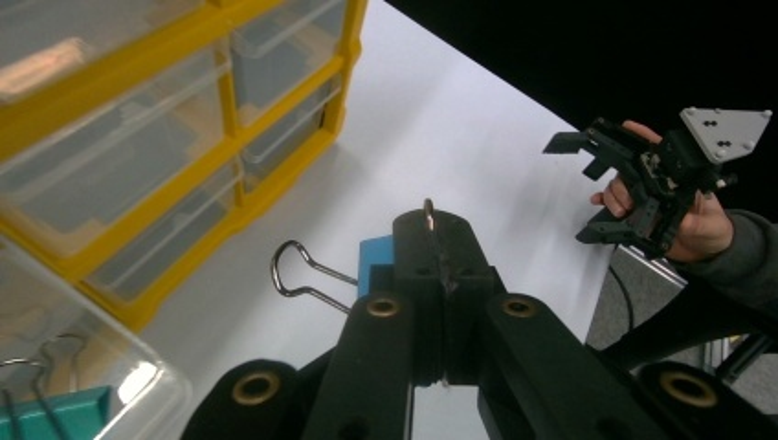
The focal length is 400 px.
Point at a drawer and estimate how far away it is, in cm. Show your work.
Position in the image: (72, 189)
Edge pixels: (14, 223), (220, 99)
Size in pixels = sqrt((220 - 14)^2 + (223 - 99)^2) = 240 px
Actual size: about 11.1 cm
Depth = focal length * actual size / size in pixels = 400 * 11.1 / 240 = 18.5 cm
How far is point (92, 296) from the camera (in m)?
0.23
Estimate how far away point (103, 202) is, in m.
0.20
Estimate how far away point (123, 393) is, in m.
0.28
